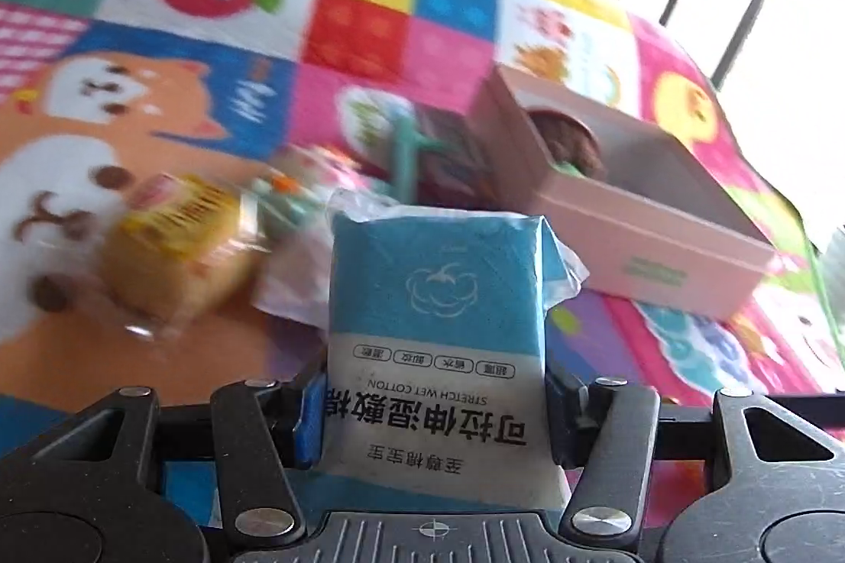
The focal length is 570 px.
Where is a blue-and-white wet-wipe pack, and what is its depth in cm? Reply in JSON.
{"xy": [438, 325], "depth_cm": 12.5}
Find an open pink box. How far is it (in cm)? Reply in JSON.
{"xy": [628, 240], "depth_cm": 32.4}
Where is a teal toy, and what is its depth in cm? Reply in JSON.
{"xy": [403, 156], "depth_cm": 34.5}
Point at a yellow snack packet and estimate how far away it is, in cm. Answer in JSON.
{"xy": [177, 248], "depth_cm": 19.5}
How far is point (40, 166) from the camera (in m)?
0.245
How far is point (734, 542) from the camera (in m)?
0.052
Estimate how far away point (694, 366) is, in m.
0.324
